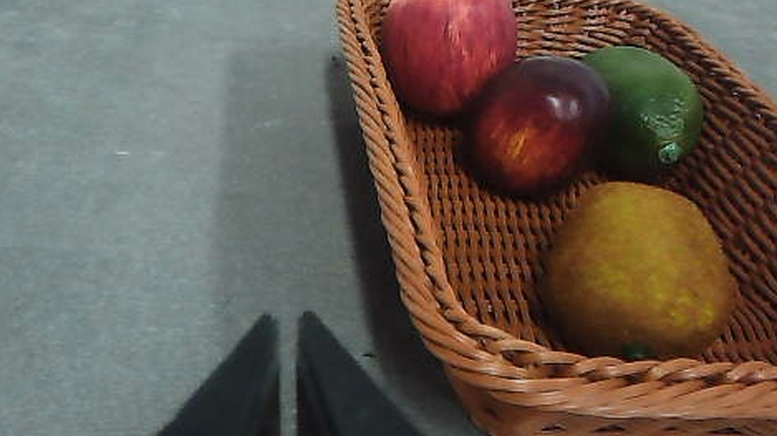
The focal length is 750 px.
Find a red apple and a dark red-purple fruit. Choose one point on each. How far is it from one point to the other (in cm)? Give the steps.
Red apple: at (449, 42), depth ≈ 36.5 cm
Dark red-purple fruit: at (535, 123), depth ≈ 32.4 cm
Offset in the image plane ≈ 5.0 cm
Depth offset = 36.5 - 32.4 = 4.1 cm
Straight-line distance = √(offset in the image plane² + depth offset²) = √(5.0² + 4.1²) = 6.5 cm
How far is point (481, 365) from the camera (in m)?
0.20
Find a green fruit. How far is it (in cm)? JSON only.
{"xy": [645, 106], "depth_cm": 34.6}
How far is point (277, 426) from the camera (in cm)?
11.0
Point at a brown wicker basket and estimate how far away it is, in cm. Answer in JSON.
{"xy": [477, 329], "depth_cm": 20.4}
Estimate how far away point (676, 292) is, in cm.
24.5
